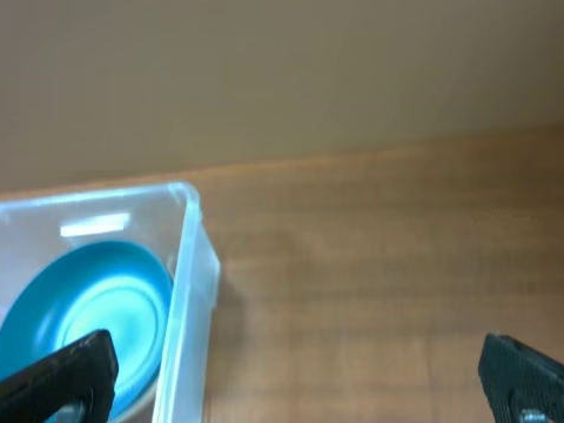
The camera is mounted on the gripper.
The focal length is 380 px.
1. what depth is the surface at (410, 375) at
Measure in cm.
Close to 39.2 cm.
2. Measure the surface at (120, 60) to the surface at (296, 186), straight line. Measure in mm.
Estimated: 275 mm.
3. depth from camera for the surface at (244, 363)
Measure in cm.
Depth: 43.4 cm.
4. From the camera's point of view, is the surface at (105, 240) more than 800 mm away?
No.
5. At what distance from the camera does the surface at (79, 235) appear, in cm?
Somewhere near 47.3 cm.
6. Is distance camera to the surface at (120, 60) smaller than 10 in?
No.
